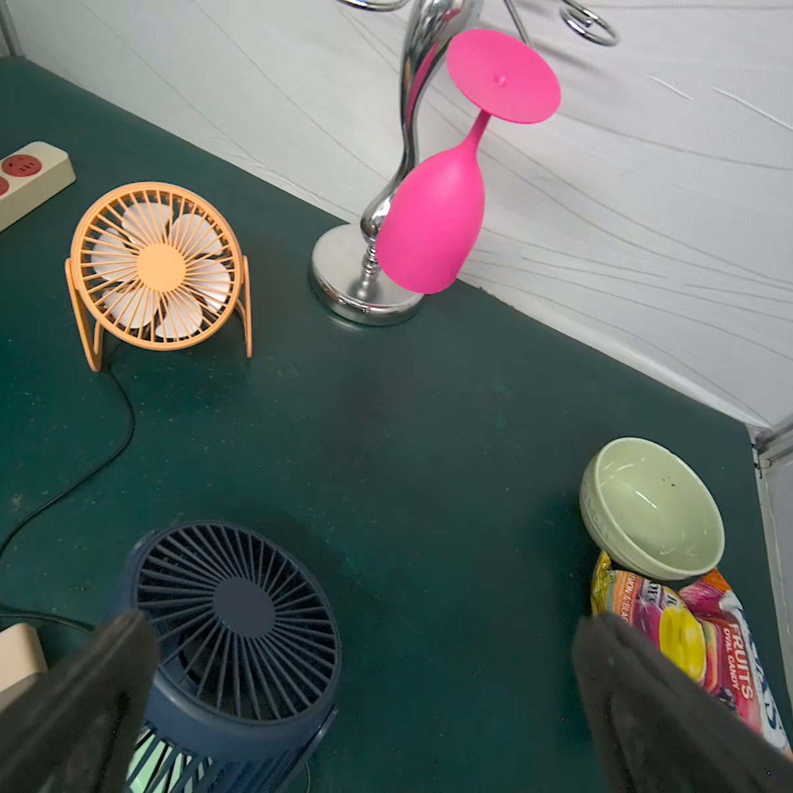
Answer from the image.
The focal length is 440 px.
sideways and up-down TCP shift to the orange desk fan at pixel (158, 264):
Left 17.5 cm and up 0.5 cm.
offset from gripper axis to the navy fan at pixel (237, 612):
Left 6.6 cm and down 12.4 cm.
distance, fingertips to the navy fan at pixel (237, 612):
17.4 cm.
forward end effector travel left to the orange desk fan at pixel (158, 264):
32.8 cm.
